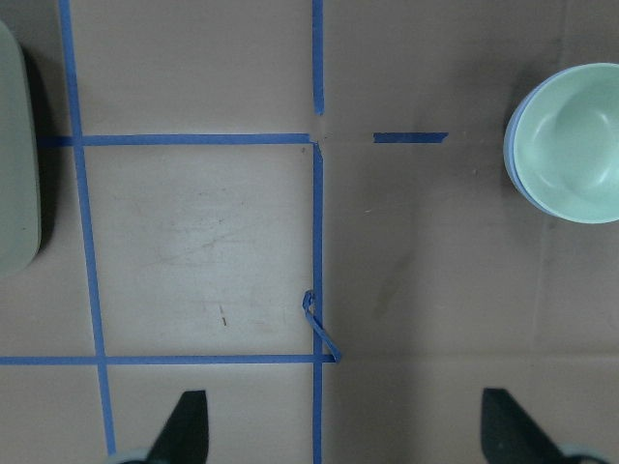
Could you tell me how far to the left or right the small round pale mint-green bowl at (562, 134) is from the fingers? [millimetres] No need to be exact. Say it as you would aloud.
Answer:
two hundred thirty-four millimetres to the right
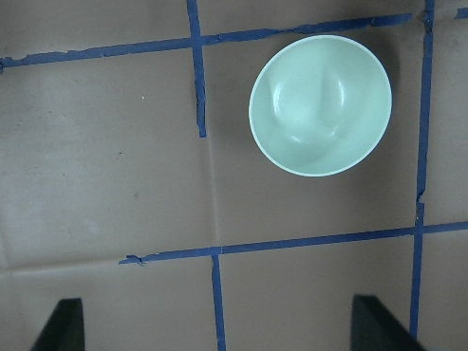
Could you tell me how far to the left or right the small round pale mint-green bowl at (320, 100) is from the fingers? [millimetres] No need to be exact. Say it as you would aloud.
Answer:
one hundred thirty-one millimetres to the right
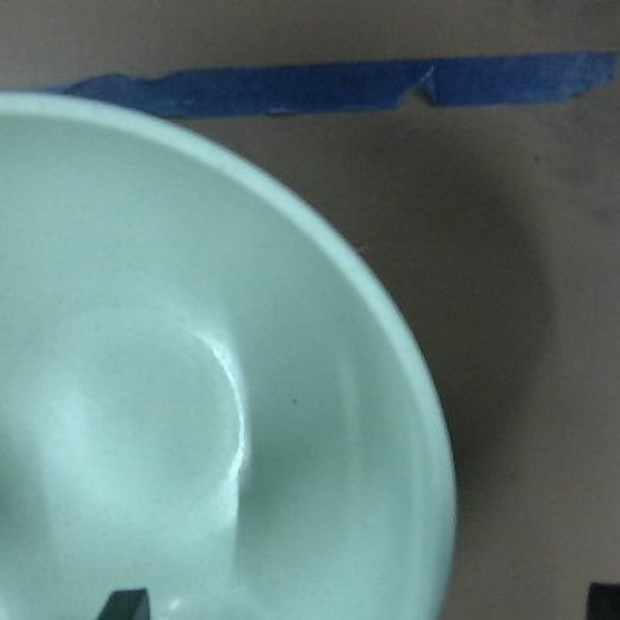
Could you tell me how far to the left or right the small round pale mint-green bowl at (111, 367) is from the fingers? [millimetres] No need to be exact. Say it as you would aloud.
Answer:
fifty-seven millimetres to the left
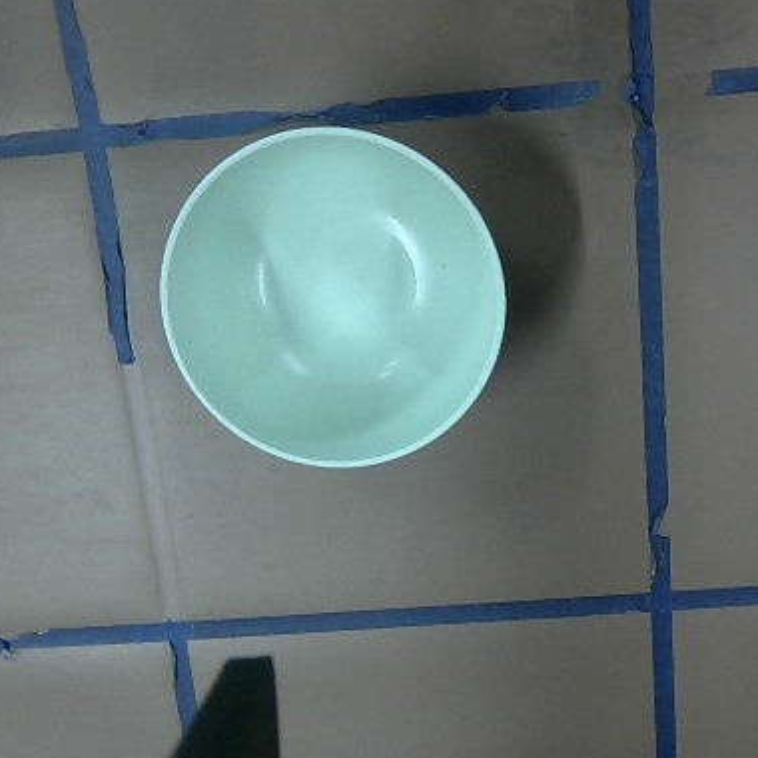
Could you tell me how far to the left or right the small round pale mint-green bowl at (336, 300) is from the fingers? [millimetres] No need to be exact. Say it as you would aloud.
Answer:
seventy-nine millimetres to the left
